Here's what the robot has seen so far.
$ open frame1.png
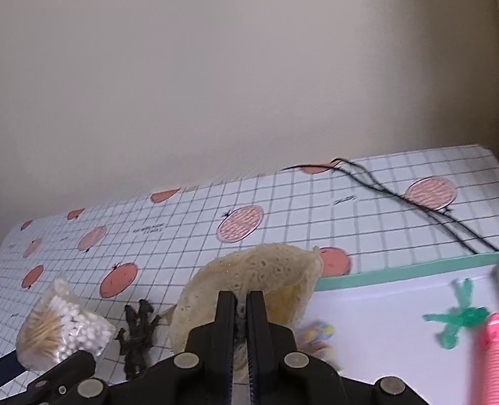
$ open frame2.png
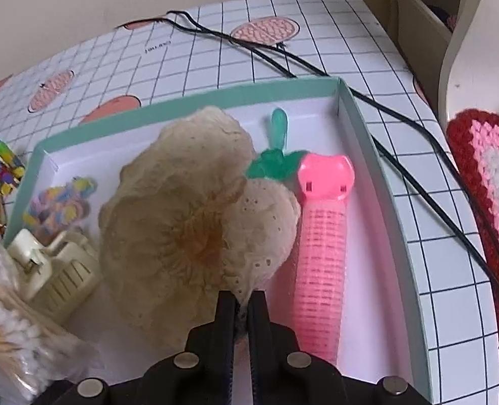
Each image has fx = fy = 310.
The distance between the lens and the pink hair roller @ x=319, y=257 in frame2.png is 12.6cm.
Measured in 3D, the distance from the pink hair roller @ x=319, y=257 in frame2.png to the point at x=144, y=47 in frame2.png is 29.8cm.
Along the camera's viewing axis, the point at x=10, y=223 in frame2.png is 16.3cm out.
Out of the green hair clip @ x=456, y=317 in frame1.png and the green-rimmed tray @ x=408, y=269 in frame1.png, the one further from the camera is the green-rimmed tray.
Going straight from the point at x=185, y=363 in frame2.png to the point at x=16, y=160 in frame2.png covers 25.0cm.
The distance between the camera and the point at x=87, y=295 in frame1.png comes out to 41.5cm.
